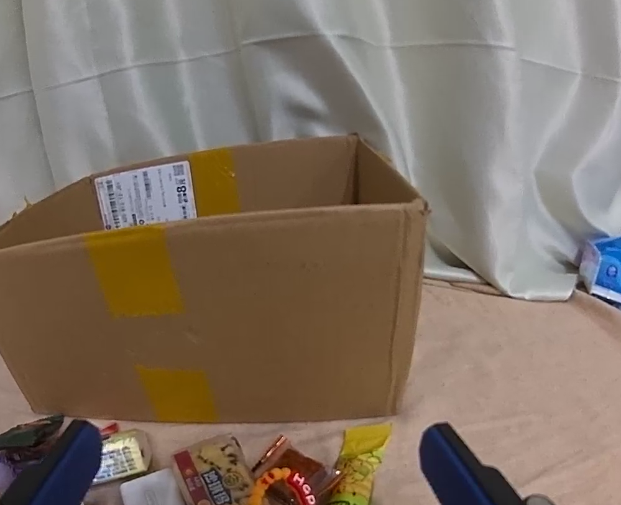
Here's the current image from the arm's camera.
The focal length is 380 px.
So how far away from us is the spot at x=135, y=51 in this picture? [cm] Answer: 35.8 cm
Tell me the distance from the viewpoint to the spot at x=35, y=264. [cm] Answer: 19.2 cm
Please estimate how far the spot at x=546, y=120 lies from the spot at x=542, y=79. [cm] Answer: 5.3 cm
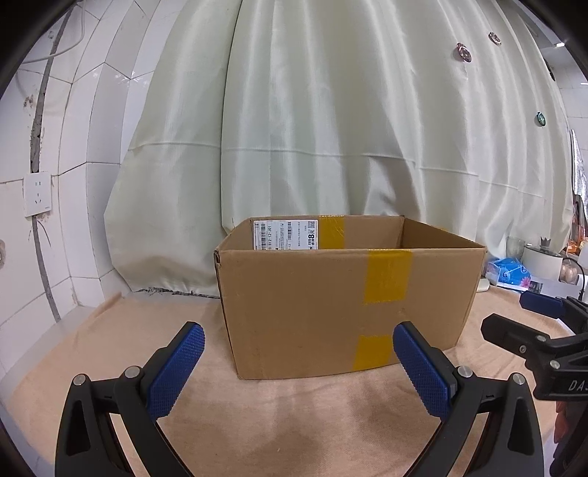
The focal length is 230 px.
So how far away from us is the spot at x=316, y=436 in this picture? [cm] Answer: 13.8 cm
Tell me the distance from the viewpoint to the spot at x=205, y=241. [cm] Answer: 41.1 cm
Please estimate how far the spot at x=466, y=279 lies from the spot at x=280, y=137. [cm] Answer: 37.1 cm
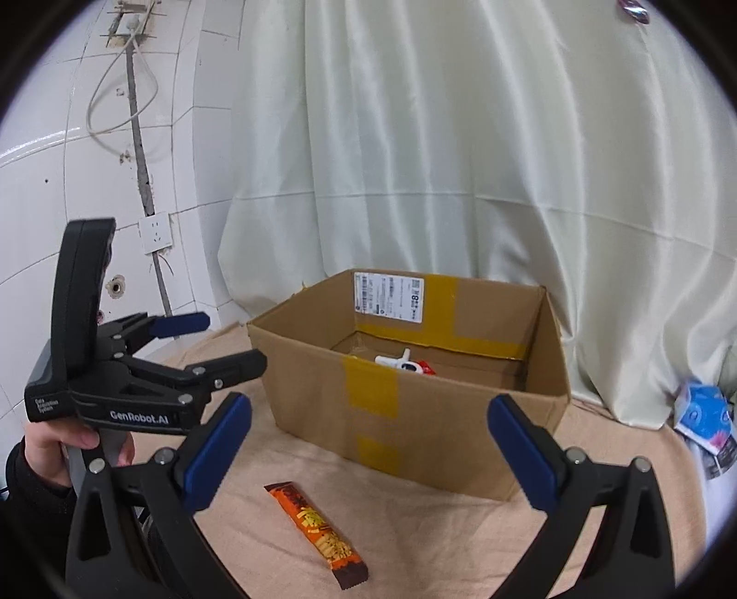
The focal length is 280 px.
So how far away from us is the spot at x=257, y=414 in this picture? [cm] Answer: 37.3 cm
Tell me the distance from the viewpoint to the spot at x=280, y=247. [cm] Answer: 47.4 cm
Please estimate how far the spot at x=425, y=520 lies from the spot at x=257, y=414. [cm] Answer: 27.5 cm
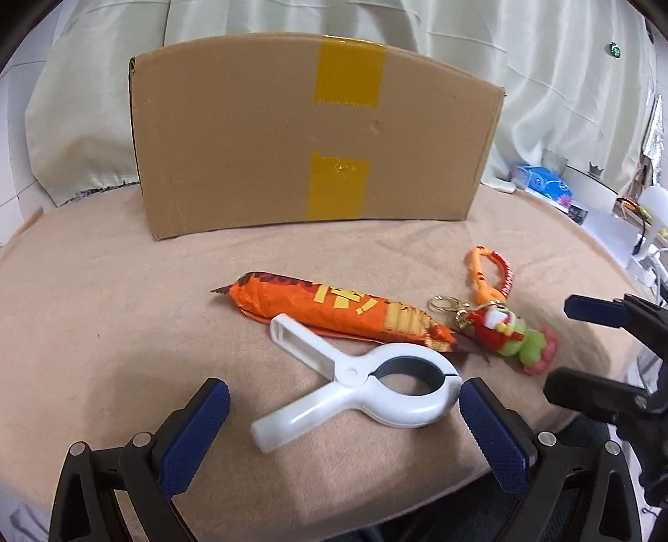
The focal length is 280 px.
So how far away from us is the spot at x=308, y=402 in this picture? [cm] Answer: 9.4 cm
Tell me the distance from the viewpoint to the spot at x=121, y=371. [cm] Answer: 10.7 cm
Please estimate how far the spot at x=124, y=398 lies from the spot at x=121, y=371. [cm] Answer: 1.9 cm
